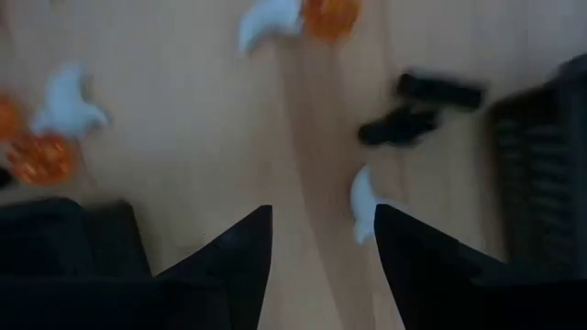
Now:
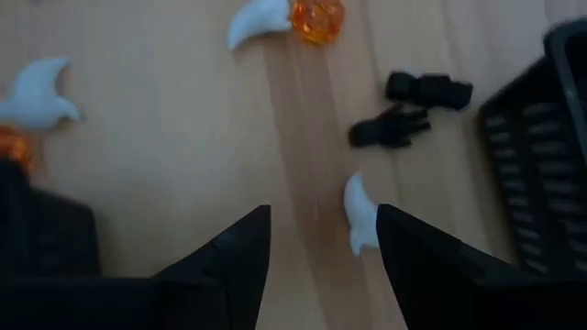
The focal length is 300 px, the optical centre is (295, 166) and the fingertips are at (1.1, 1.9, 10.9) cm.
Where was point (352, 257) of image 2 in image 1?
[356, 246]
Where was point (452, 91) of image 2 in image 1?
[462, 95]
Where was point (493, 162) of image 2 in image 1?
[499, 163]
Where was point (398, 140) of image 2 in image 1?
[406, 140]
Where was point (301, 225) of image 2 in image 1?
[311, 215]
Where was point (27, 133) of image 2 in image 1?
[64, 137]
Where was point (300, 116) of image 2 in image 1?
[311, 115]
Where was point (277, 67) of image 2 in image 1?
[287, 65]
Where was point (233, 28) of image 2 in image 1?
[243, 28]
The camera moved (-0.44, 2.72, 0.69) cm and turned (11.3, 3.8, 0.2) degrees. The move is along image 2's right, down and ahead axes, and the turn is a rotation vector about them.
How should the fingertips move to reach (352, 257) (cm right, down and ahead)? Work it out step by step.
Same point in image 1: (356, 246)
Lens distortion: small
Without the rotation = (356, 246) rotated by (-11.3, -3.8, -0.2) degrees = (340, 312)
Parallax in y = 312 - 257 = 55 px
Pixels from centre = 312 - 166 = 146 px
Depth = (focal length · move down - pixels from centre · move ahead) / parallax = (300 · 2.72 - 146 · 0.69) / 55 = (816 - 100.74) / 55 = 715.26 / 55 = 13.0 cm
Right of the camera = (x - centre x) · depth / focal length = (352 - 295) · 13.0 / 300 = 2.5 cm
Down from the camera = (y - centre y) · depth / focal length = (257 - 166) · 13.0 / 300 = 3.9 cm
From the fingertips = (right, down, depth) - fingertips = (2.5, 3.9, 13.0) - (1.1, 1.9, 10.9) = (1.4, 2.0, 2.1) cm
Between the fingers? no
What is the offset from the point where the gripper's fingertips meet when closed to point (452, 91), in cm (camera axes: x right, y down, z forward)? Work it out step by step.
Same point in image 1: (462, 95)
Lens distortion: small
Without the rotation = (462, 95) rotated by (-11.3, -3.8, -0.2) degrees = (433, 156)
Parallax in y = 156 - 91 = 65 px
Pixels from centre = 156 - 166 = -10 px
Depth = (focal length · move down - pixels from centre · move ahead) / parallax = (300 · 2.72 - (-10) · 0.69) / 65 = (816 - (-6.9)) / 65 = 822.9 / 65 = 12.7 cm
Right of the camera = (x - centre x) · depth / focal length = (452 - 295) · 12.7 / 300 = 6.6 cm
Down from the camera = (y - centre y) · depth / focal length = (91 - 166) · 12.7 / 300 = -3.2 cm
From the fingertips = (right, down, depth) - fingertips = (6.6, -3.2, 12.7) - (1.1, 1.9, 10.9) = (5.5, -5.1, 1.8) cm
Between the fingers? no
